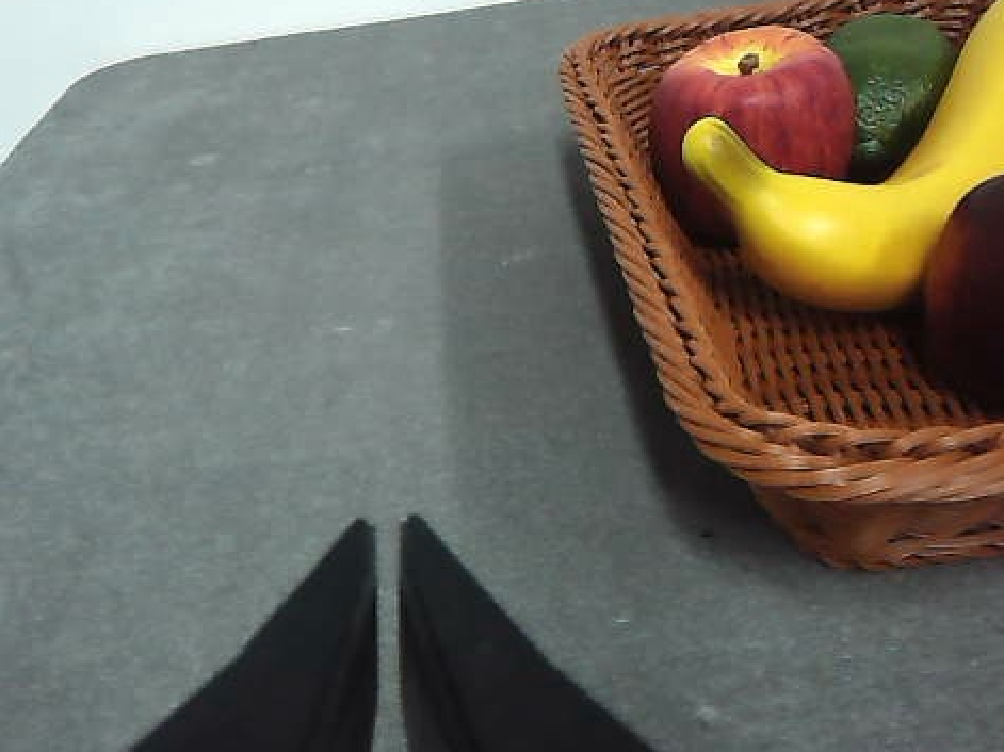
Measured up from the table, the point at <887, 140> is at 4.1 cm.
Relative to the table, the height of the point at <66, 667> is 0.0 cm.
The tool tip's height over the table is 11.4 cm.
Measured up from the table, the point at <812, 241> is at 5.2 cm.
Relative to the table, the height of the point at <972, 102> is 6.3 cm.
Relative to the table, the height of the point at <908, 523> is 2.7 cm.
